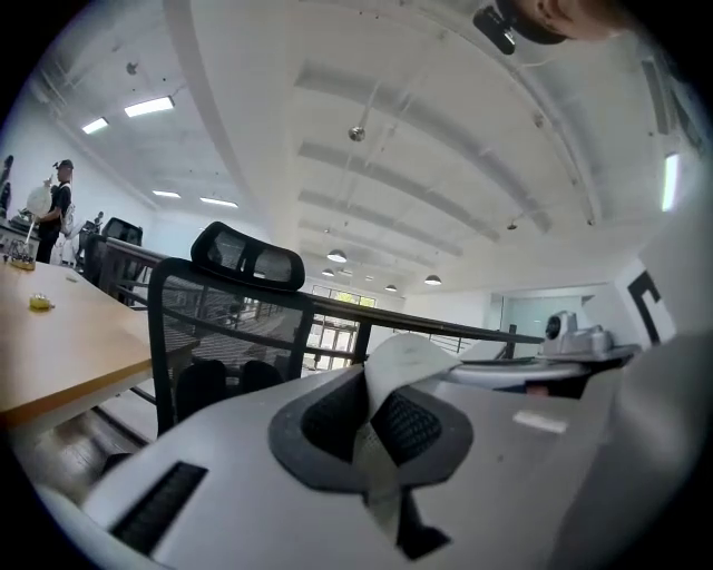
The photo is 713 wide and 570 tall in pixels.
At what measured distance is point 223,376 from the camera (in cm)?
35.6

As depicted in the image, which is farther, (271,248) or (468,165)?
(468,165)

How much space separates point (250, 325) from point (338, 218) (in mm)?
4966

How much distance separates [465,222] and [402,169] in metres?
2.25

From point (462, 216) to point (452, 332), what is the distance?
13.816 ft

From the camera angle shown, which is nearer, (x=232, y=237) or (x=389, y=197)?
(x=232, y=237)

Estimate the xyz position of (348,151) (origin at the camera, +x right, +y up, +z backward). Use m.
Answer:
(-0.227, 2.602, -2.824)

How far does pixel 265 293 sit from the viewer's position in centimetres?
51.2

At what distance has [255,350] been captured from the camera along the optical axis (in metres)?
0.46

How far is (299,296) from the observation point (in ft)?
1.98

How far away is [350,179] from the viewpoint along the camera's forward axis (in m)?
3.52

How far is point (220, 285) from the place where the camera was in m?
0.40

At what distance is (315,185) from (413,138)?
2.60 meters

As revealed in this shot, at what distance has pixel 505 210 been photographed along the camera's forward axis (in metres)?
3.06

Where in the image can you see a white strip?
[408, 357]

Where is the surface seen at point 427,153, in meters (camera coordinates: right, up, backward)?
(1.202, 2.329, -2.438)

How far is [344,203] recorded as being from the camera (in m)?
4.44

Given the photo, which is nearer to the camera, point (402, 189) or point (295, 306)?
point (295, 306)
